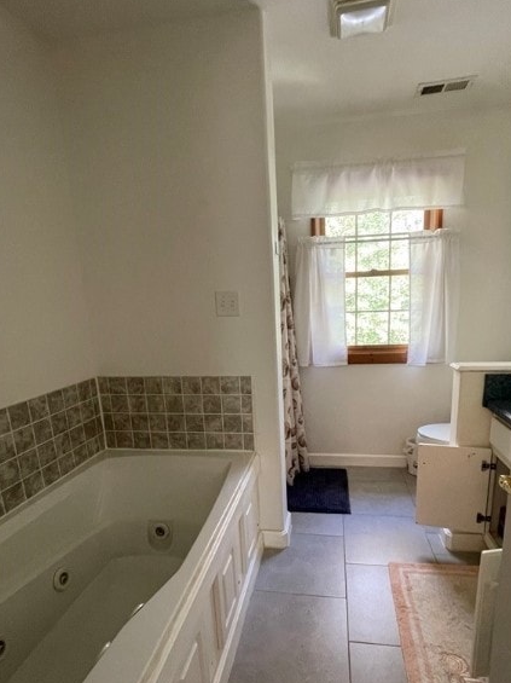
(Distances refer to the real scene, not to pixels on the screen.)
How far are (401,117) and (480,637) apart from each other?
2.76 metres

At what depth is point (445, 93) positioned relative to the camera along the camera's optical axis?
7.24 ft

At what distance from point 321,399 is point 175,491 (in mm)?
1408

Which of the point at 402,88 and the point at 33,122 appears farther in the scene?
the point at 402,88

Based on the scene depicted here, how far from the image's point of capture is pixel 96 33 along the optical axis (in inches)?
67.4

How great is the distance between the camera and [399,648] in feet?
3.92

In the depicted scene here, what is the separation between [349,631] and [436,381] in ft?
5.91

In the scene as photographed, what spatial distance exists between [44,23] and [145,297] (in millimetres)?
1083

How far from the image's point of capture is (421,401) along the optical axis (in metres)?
2.57

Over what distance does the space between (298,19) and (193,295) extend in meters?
1.18

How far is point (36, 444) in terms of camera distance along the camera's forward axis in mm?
1489

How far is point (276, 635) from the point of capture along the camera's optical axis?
1.29 metres

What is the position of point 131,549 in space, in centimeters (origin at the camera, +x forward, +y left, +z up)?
(157, 58, -97)

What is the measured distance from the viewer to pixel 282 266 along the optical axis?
2375 millimetres

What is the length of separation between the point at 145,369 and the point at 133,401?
0.19 metres

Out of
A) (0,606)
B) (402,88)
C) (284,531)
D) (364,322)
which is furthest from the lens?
(364,322)

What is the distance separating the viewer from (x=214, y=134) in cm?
167

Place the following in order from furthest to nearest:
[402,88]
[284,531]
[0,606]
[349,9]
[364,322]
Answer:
[364,322] > [402,88] > [284,531] > [349,9] > [0,606]

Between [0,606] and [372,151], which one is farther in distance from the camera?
[372,151]

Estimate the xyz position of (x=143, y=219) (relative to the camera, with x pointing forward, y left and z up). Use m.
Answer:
(1.77, 0.51, 0.54)

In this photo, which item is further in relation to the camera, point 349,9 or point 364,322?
point 364,322

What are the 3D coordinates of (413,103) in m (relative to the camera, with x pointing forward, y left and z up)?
(2.32, -0.96, 1.41)

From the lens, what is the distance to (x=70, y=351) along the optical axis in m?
1.74
